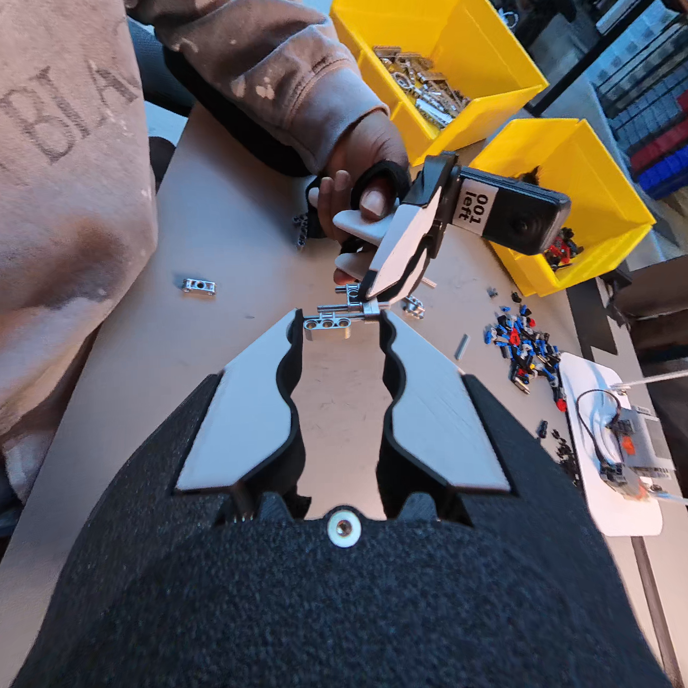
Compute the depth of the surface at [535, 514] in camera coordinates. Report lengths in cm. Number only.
6

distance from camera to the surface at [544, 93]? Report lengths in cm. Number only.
294

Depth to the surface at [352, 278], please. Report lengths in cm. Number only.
21

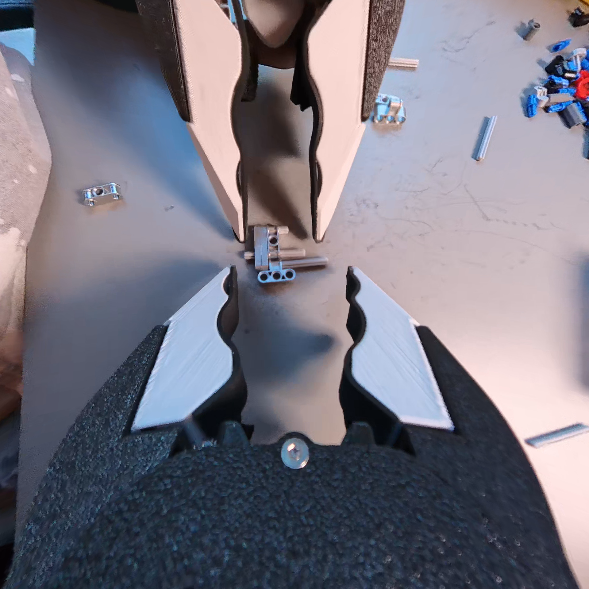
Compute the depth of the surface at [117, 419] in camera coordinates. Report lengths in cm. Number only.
6

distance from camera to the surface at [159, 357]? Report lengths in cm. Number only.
8

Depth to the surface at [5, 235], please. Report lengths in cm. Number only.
14

